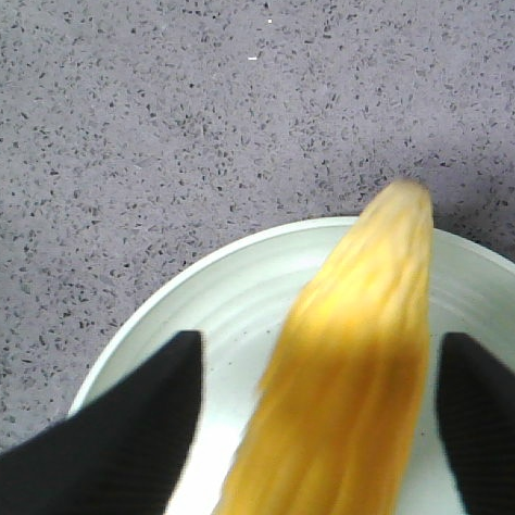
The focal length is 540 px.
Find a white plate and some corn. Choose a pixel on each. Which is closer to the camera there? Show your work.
White plate: at (234, 297), depth ≈ 19.7 cm
Corn: at (323, 450), depth ≈ 11.9 cm
Depths: 11.9 < 19.7
Closer: corn
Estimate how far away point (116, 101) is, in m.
0.234
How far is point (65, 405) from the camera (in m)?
0.207
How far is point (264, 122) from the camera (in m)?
0.228
